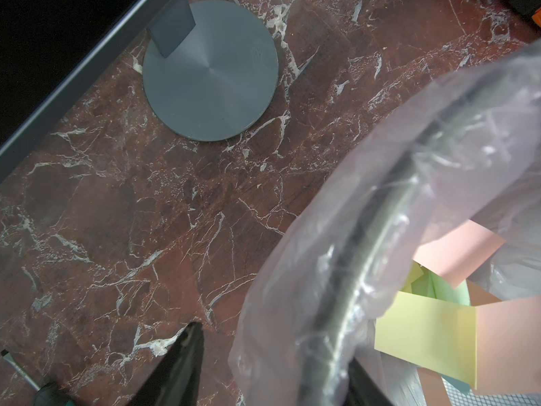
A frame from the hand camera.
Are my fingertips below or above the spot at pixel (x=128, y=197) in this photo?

below

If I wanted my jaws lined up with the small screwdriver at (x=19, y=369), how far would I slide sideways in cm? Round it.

33 centimetres left

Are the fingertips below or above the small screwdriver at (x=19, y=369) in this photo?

above

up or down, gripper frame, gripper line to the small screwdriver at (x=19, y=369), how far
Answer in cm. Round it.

25 centimetres down

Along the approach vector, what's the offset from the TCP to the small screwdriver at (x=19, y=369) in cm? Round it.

12 centimetres

